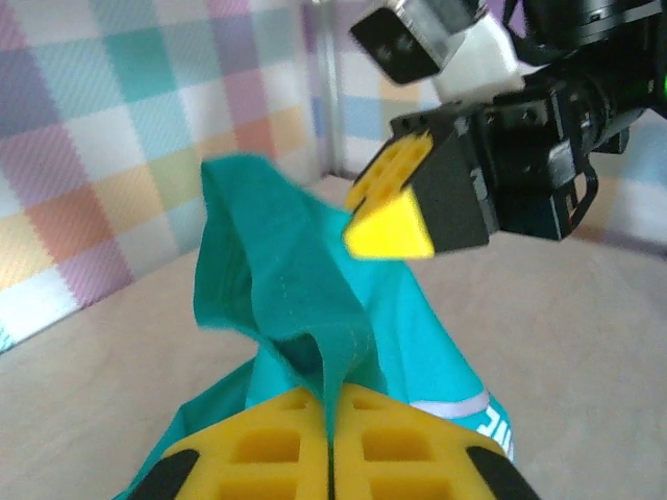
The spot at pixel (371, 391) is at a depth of 3.3 in.
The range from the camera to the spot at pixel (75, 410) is 17.6 in.
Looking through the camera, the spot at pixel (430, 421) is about 2.8 in away.
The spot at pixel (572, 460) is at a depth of 13.9 in.
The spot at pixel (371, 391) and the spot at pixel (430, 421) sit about 0.6 in from each other.
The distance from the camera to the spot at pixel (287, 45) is 30.4 in.
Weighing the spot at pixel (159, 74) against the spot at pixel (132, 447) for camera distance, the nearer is the spot at pixel (132, 447).
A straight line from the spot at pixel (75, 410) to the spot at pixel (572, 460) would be 19.7 in long.
